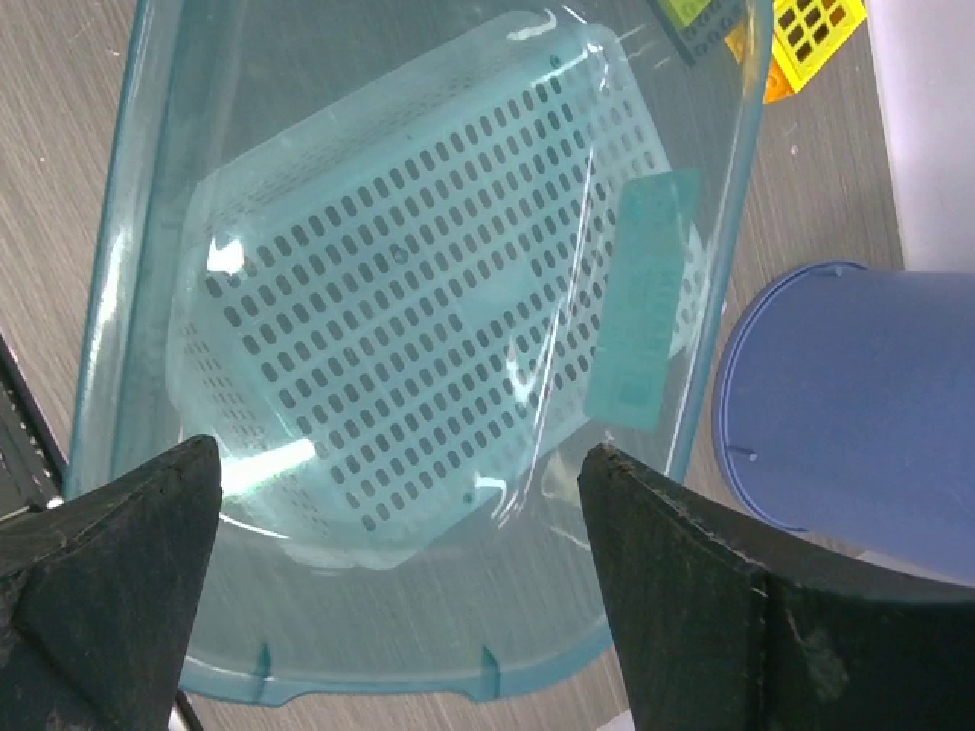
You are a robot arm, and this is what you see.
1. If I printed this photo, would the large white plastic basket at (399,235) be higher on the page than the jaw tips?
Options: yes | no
yes
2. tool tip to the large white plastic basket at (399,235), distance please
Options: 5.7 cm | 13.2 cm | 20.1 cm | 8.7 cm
20.1 cm
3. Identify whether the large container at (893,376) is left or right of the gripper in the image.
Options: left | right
right
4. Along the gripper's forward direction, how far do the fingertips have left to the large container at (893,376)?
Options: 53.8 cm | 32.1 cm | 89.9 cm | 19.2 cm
19.2 cm
